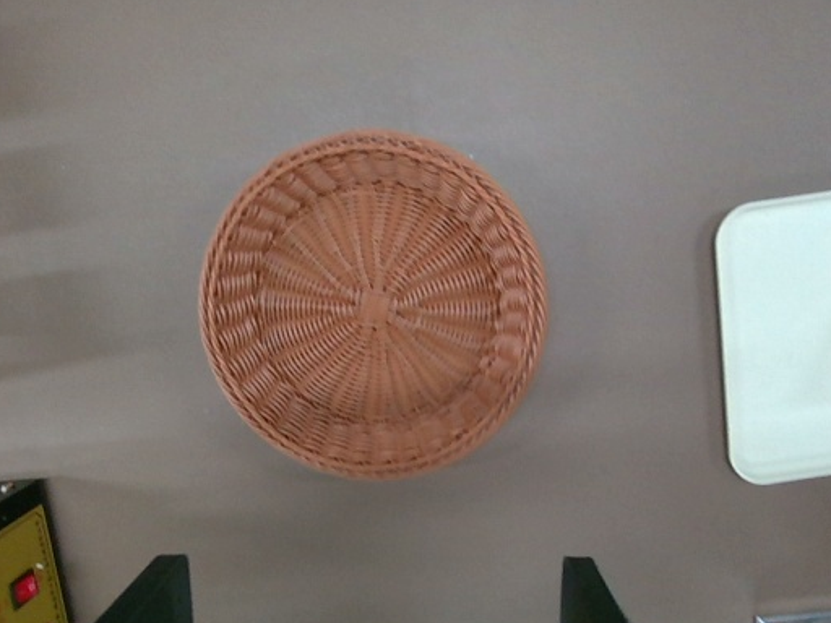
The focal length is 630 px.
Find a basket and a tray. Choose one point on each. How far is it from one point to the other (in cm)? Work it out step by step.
Basket: pixel (375, 283), depth: about 56.8 cm
Tray: pixel (800, 262), depth: about 57.3 cm
Difference in the image plane: about 38.9 cm
Depth difference = 57.3 - 56.8 = 0.5 cm
Straight-line distance = sqrt(difference in the image plane^2 + depth difference^2) = sqrt(38.9^2 + 0.5^2) = 38.9 cm
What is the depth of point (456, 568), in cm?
62.9
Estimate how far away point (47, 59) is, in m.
0.548
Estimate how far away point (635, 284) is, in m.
0.580
